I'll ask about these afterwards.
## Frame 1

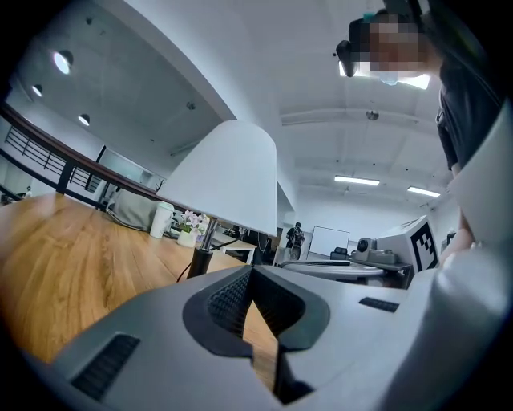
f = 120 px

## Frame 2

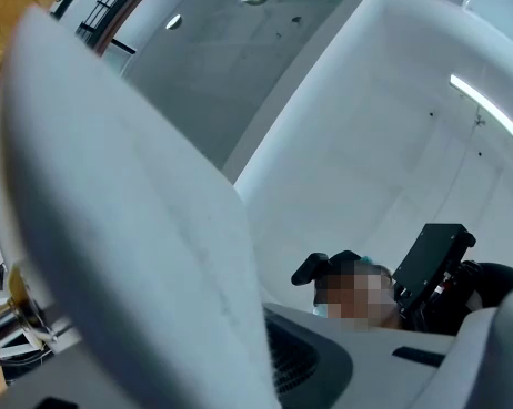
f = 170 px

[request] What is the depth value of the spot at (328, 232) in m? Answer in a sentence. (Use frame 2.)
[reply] The estimated depth of the spot at (328, 232) from the camera is 2.21 metres.
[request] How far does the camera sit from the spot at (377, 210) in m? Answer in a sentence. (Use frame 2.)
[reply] Looking through the camera, the spot at (377, 210) is about 1.98 metres away.
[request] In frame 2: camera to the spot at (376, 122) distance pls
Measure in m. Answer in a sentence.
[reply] From the lens, the spot at (376, 122) is about 2.00 metres away.
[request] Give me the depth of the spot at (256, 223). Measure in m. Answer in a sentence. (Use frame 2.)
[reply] The photo places the spot at (256, 223) at a depth of 2.42 metres.
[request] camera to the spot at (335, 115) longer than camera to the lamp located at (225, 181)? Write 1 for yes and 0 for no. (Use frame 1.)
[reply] 1
